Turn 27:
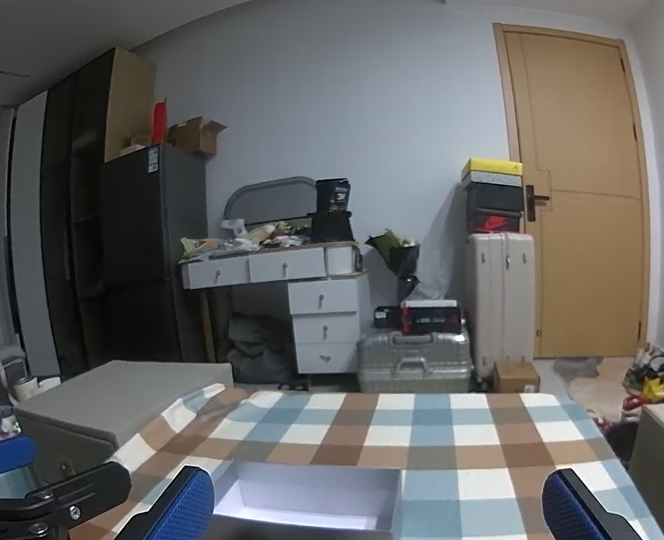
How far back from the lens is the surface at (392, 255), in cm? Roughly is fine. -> ~202 centimeters.
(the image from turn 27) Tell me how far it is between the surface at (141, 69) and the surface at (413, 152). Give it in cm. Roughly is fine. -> ~207 centimeters.
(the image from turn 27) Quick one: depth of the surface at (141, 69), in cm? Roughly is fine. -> ~243 centimeters.
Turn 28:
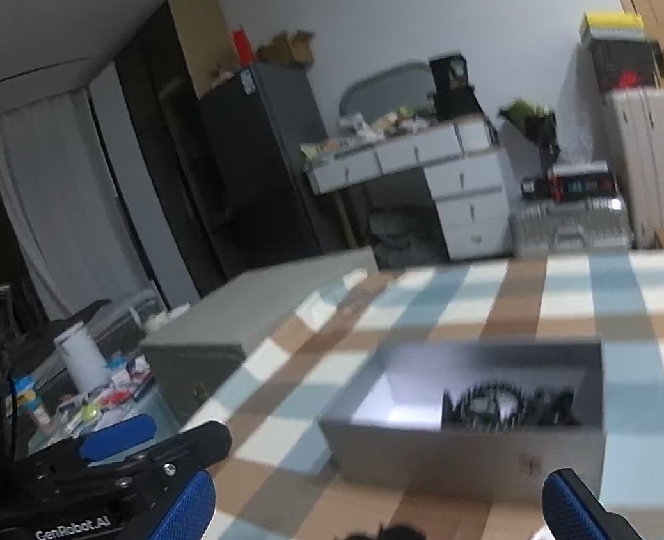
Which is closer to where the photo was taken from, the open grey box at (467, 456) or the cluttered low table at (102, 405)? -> The open grey box.
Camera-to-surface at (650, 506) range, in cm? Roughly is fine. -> ~14 centimeters.
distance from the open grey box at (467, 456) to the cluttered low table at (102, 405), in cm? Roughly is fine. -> ~101 centimeters.
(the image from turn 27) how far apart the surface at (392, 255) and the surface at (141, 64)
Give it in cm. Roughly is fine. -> ~234 centimeters.
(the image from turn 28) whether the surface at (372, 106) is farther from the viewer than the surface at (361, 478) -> Yes.
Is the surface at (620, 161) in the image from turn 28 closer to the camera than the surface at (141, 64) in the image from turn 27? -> Yes.
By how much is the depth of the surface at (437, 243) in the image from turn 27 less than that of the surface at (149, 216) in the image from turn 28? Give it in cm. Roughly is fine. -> 70 centimeters.
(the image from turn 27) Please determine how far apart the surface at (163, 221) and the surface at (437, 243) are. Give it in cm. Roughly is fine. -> ~153 centimeters.
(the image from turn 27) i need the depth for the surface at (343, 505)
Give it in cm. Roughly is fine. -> ~35 centimeters.
